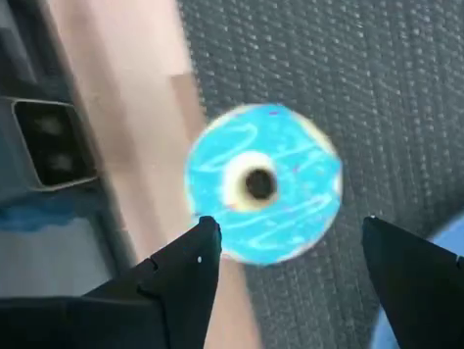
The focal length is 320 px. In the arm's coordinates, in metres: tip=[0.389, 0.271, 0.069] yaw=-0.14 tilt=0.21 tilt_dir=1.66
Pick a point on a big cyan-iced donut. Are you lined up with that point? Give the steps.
Big cyan-iced donut: at (261, 182)
Going straight down, the gripper lands at: (290, 202)
Error right in the picture ≈ -0.013 m
Error up in the picture ≈ 0.009 m
Picture right, in the arm's axes = (cos(yaw), sin(yaw)) = (cos(-0.14), sin(-0.14)) = (0.990, -0.140)
Picture up, in the arm's axes = (-sin(yaw), cos(yaw)) = (0.140, 0.990)
Move = error right · picture right + error up · picture up = -0.013 · (0.990, -0.140) + 0.009 · (0.140, 0.990) = (-0.012, 0.011) m
Target = tip + move = (0.389, 0.271) + (-0.012, 0.011) = (0.377, 0.282) m
Length of the move = √((-0.012)² + 0.011²) = 0.016 m
Lined up (within 0.02 m)? 0.016 < 0.02, so yes
